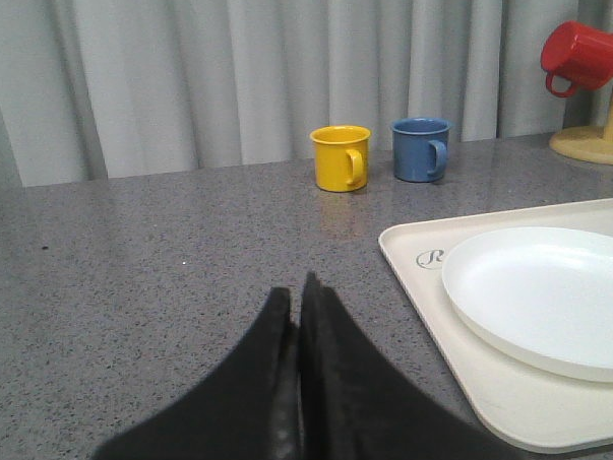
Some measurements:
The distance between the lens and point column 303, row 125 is 75.3 cm.
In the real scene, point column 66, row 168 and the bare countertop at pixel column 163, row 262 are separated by 32.2 cm, point to point.
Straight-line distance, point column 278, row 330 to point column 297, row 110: 67.5 cm.
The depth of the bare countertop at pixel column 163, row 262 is 49.4 cm.
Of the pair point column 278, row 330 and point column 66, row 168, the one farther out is point column 66, row 168.
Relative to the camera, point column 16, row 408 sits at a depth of 33.1 cm.
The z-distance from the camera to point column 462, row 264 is 43.1 cm.
